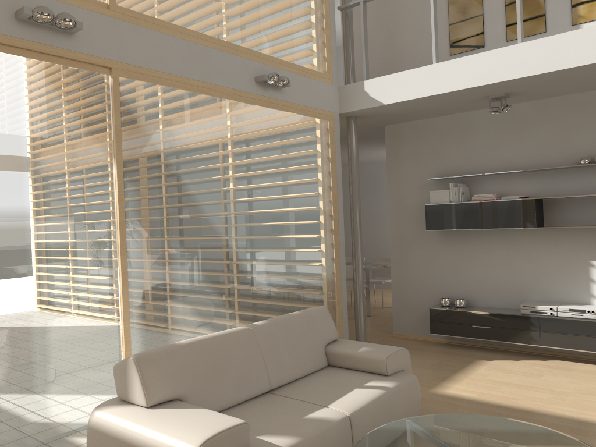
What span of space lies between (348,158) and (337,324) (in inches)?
73.9

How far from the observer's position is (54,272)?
10.7ft

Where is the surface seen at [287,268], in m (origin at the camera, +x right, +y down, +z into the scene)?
(-0.10, 0.43, 4.98)

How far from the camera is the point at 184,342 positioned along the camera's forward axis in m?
3.04

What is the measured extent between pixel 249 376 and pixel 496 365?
304 centimetres

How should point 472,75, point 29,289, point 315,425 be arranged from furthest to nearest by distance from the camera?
point 472,75
point 29,289
point 315,425

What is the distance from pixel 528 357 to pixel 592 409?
147 centimetres

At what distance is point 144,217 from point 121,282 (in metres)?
0.50

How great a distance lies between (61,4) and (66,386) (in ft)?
8.02

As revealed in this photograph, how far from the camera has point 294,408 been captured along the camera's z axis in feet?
10.0

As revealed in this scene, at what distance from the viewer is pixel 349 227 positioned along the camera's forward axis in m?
11.5

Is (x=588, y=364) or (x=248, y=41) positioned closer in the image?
(x=248, y=41)

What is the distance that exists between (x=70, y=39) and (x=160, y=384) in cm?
226

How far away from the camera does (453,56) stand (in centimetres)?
603

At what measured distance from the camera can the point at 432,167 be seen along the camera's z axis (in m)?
6.22

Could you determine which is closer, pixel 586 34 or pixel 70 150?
pixel 70 150

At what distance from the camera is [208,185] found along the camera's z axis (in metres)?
4.23

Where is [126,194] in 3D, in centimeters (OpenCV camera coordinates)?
(-121, -21, 364)

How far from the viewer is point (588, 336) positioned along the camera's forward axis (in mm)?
4963

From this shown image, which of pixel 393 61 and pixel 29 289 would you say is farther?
pixel 393 61

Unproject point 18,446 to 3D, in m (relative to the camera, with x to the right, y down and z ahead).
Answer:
(-1.66, 1.32, 3.06)

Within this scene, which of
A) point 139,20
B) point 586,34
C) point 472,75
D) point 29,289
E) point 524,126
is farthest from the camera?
point 524,126

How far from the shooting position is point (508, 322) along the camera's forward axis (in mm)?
5425
